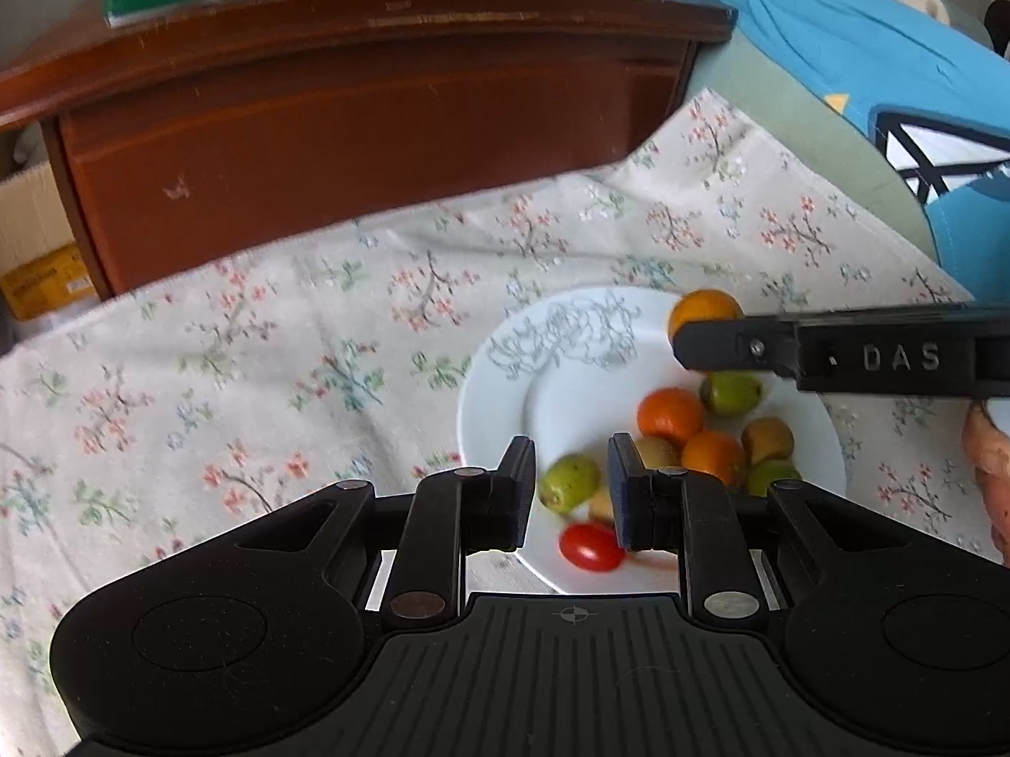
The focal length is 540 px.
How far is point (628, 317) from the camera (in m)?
0.318
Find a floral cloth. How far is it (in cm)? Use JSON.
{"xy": [265, 375], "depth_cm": 24.3}
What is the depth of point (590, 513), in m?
0.215
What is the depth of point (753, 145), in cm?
38.7
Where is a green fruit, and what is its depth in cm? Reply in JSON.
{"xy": [568, 483], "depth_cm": 21.3}
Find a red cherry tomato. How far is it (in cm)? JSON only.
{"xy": [588, 547], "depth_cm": 19.4}
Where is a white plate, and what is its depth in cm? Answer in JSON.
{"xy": [564, 373], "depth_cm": 28.4}
